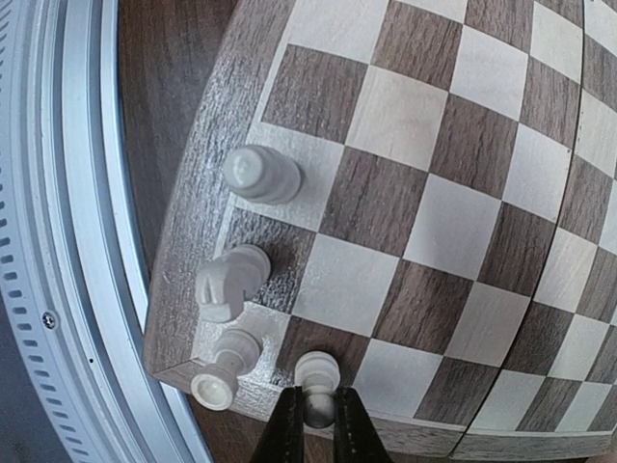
camera to point (412, 140) distance pls -> roughly 10.4cm
Depth of point (391, 419) from the viewer? -> roughly 11.4cm
What depth does the camera see point (286, 69) at? -> roughly 10.4cm
How long would a straight line from point (420, 51) to point (397, 239) be? -> roughly 6.8cm
